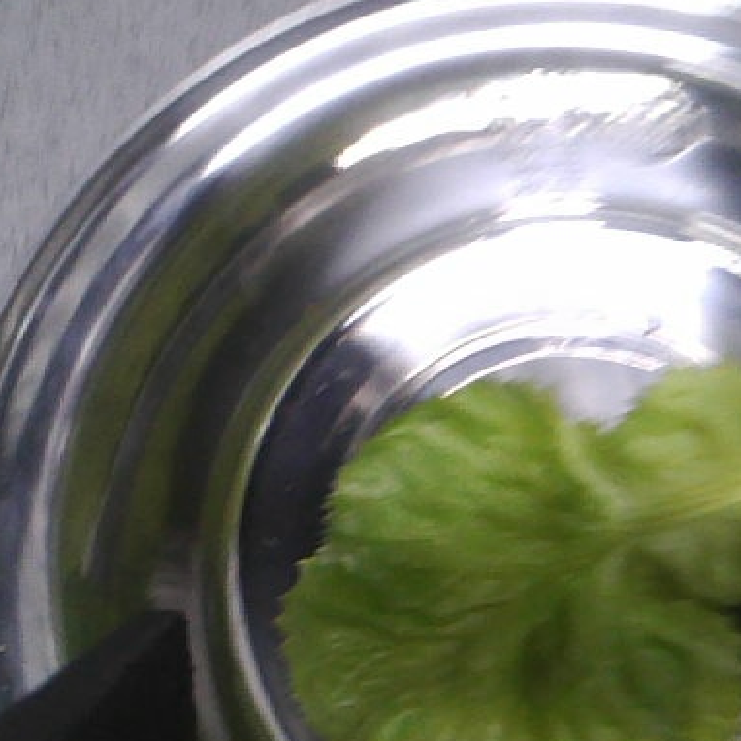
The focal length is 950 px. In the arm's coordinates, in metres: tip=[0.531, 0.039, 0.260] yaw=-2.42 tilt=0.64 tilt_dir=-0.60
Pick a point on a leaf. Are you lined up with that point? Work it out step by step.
Leaf: pixel (515, 648)
Going straight down, the gripper lands at: (570, 655)
Offset right in the picture ≈ -0.015 m
Offset up in the picture ≈ 0.001 m
Picture right, in the arm's axes = (cos(yaw), sin(yaw)) = (cos(-2.42), sin(-2.42)) = (-0.751, -0.661)
Picture up, in the arm's axes = (-sin(yaw), cos(yaw)) = (0.661, -0.751)
Move = offset right × picture right + offset up × picture up = -0.015 × (-0.751, -0.661) + 0.001 × (0.661, -0.751) = (0.012, 0.009) m
Goal = tip + move = (0.531, 0.039) + (0.012, 0.009) = (0.543, 0.048) m
Distance to move = √(0.012² + 0.009²) = 0.015 m
Lined up (within 0.02 m)? 0.015 < 0.02, so yes
